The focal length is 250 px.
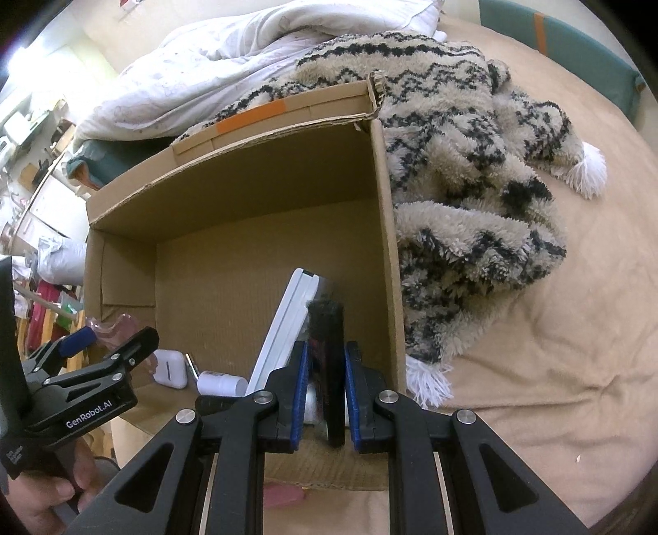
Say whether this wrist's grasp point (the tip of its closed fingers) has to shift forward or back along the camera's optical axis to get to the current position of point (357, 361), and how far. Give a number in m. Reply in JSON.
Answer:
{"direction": "back", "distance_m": 0.027}

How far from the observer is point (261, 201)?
197 millimetres

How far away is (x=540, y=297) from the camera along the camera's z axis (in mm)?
171

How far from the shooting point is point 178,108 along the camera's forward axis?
0.346m

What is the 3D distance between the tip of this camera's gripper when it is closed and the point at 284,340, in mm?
50

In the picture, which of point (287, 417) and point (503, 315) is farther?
point (503, 315)

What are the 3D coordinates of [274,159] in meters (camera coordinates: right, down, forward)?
(-0.031, -0.076, 0.136)

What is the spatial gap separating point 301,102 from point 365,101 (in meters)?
0.076

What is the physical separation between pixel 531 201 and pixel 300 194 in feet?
0.586

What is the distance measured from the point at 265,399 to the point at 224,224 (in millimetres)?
209

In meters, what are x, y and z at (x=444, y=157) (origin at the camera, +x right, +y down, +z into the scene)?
(0.093, -0.102, 0.167)

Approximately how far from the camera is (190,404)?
20.1 centimetres

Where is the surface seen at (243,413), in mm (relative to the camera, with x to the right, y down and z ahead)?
(-27, 40, 70)

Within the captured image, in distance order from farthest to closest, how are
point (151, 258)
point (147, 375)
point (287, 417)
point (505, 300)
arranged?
point (151, 258) → point (147, 375) → point (505, 300) → point (287, 417)

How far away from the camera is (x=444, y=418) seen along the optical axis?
71mm

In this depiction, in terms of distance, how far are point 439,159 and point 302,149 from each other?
4.49 inches

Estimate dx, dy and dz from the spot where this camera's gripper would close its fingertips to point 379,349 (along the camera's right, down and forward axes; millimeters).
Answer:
(40, 13, 62)

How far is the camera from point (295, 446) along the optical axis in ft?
0.218

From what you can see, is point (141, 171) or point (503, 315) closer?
point (503, 315)

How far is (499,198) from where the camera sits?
151 mm

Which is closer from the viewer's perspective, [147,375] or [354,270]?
[354,270]

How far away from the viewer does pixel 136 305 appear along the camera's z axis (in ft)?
0.775

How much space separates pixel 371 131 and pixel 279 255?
14.2 cm

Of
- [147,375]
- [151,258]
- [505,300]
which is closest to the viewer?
[505,300]

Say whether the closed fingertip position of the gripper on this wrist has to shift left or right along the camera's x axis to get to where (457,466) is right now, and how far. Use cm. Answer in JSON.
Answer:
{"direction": "right", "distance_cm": 3.7}

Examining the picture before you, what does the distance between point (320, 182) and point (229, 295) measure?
0.139 m

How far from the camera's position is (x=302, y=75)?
26.8 centimetres
